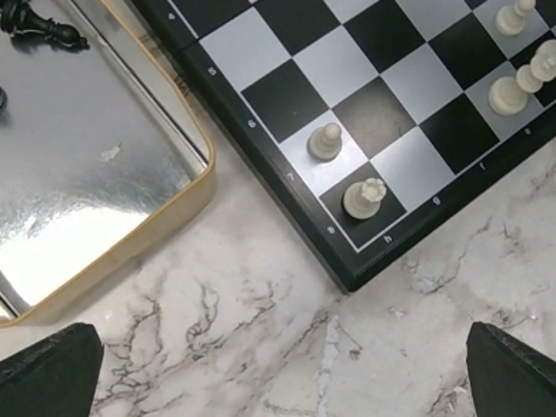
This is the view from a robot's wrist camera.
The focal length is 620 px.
### Where along the depth axis is the metal tin at (57,180), counting from the camera?
a: 30.0 centimetres
b: 49.2 centimetres
a

### What is the distance between the camera and the point at (57,123)?
a: 21.4 centimetres
b: 15.0 centimetres
c: 30.6 centimetres
c

### In the actual world, the point at (27,189) is how far from the metal tin at (57,180)?
1.4 centimetres

### For this image, determine the depth of the point at (522,307).
a: 31.5 centimetres
b: 67.9 centimetres
a

### What's the camera depth reading for the point at (170,406)?
a: 13.7 centimetres
b: 41.8 centimetres
c: 28.8 centimetres
d: 19.8 centimetres
c

### How far back from the lens is the point at (468,126)?
a: 10.7 centimetres
b: 31.3 centimetres
c: 18.3 centimetres
b

### How far is the point at (115,354) from me, looking through this camera?
a: 16.8 centimetres
b: 9.7 centimetres
c: 29.0 centimetres
d: 49.9 centimetres
c

### How far does the camera sit from the point at (135,282)?
a: 29.7 centimetres
b: 61.2 centimetres
c: 259.2 centimetres
d: 126.0 centimetres
a

